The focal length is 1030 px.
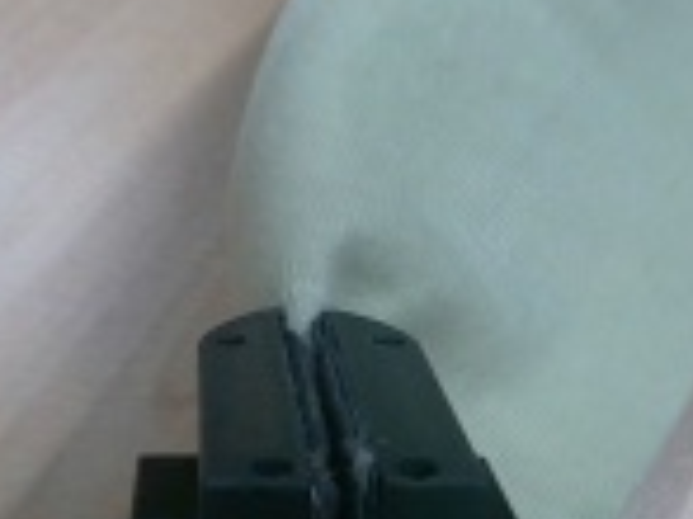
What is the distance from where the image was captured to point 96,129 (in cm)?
17.5

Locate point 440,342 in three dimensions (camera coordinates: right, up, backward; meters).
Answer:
(0.013, -0.012, -0.149)

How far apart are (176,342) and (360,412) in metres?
0.071

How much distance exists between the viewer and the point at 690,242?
192mm

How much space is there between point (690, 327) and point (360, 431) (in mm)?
110

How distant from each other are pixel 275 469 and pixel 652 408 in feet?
0.342

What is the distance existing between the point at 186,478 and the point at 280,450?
1.2 cm

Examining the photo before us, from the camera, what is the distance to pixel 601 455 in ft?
0.530

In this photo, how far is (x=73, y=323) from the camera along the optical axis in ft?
0.501

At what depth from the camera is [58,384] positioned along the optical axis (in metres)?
0.146

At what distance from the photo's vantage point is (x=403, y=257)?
147 millimetres

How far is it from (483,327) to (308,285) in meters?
0.040

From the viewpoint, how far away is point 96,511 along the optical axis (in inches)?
5.40

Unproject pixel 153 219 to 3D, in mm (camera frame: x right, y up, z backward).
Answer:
(-32, 6, -168)

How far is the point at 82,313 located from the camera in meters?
0.154

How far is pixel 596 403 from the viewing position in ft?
0.548

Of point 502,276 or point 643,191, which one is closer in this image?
point 502,276

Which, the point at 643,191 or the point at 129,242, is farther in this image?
the point at 643,191

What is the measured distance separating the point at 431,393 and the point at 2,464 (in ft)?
0.234

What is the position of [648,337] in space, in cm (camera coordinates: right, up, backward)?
(4.9, -1.3, -17.8)
